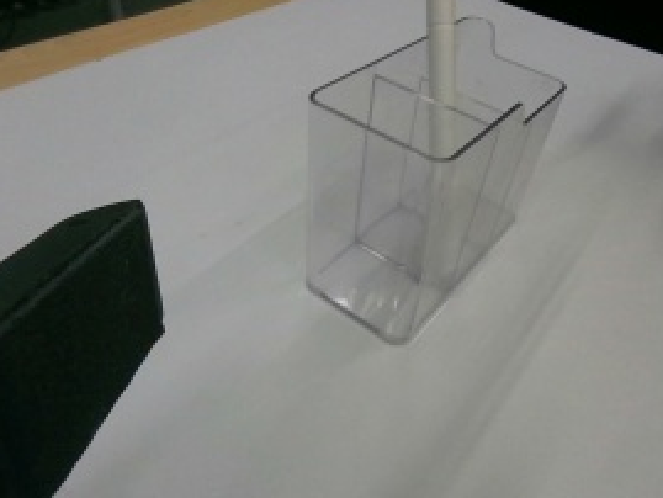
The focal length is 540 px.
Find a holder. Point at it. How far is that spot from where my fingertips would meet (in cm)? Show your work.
Where the fingertips would meet: at (427, 251), depth ≈ 11.2 cm
Holder: at (425, 198), depth ≈ 19.1 cm
Forward = object depth - fingertip depth = 19.1 - 11.2 = 7.9 cm
Right of the fingertips ≈ 0.6 cm
Down from the fingertips ≈ -1.8 cm
Total distance = √(forward² + right² + down²) = √(7.9² + 0.6² + (-1.8)²) = 8.1 cm
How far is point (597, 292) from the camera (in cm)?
28.6
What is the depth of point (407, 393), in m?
0.230
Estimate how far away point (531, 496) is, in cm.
20.3
